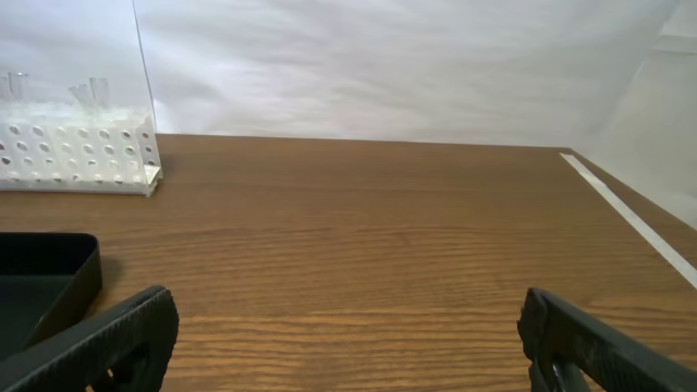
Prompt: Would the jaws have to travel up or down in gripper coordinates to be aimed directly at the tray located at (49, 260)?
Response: down

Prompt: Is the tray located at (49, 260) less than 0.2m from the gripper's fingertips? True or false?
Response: false

